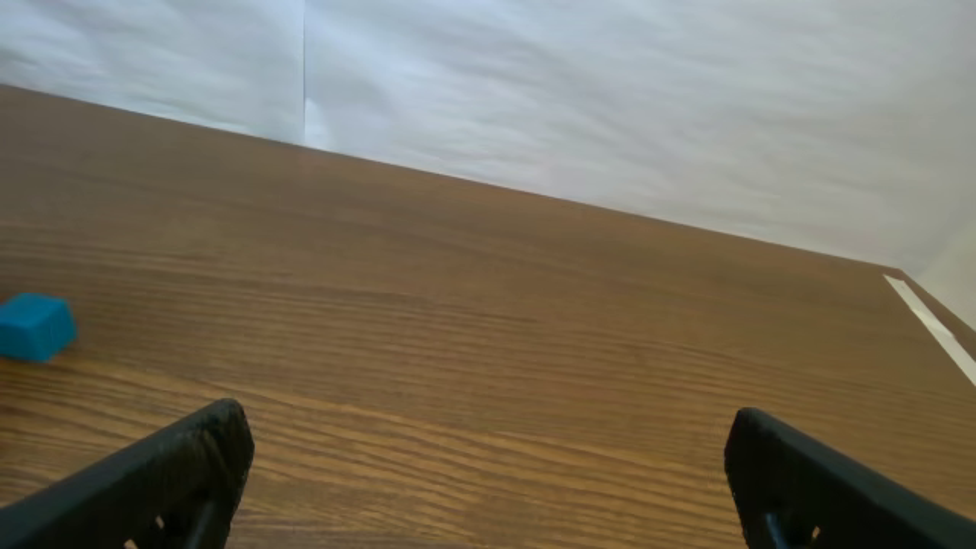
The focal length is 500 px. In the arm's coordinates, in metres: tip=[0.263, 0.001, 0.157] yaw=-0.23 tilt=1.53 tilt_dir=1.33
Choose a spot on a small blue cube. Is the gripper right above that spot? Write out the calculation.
Small blue cube: at (38, 330)
Going straight down, the gripper lands: below the image
Error right in the image ≈ -0.234 m
Error up in the image ≈ 0.151 m
Image right, in the arm's axes = (cos(yaw), sin(yaw)) = (cos(-0.23), sin(-0.23)) = (0.974, -0.228)
Image up, in the arm's axes = (-sin(yaw), cos(yaw)) = (0.228, 0.974)
Move = error right * image right + error up * image up = -0.234 * (0.974, -0.228) + 0.151 * (0.228, 0.974) = (-0.193, 0.200) m
Goal = tip + move = (0.263, 0.001) + (-0.193, 0.200) = (0.070, 0.201) m
Distance to move = sqrt((-0.193)^2 + 0.200^2) = 0.278 m
Lined up (within 0.02 m)? 0.278 >= 0.02, so no
